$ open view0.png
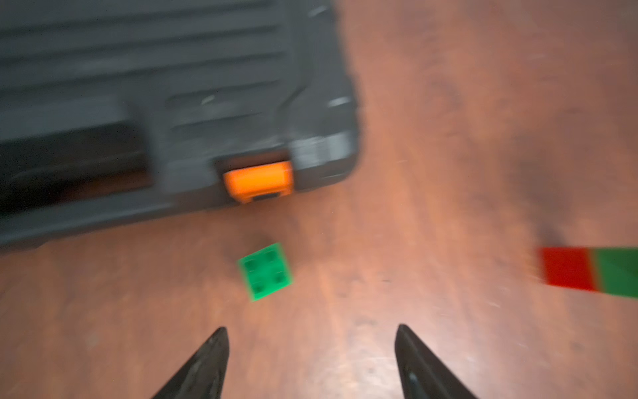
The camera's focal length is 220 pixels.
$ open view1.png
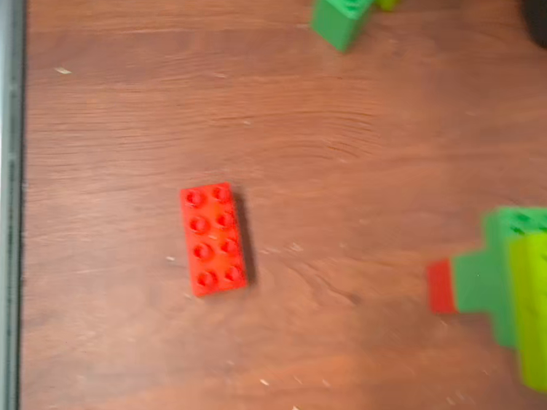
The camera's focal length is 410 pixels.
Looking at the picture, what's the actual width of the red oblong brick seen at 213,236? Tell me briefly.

Looks like 34 mm.

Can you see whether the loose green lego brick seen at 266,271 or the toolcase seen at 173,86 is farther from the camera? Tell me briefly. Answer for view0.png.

The loose green lego brick is the more distant one.

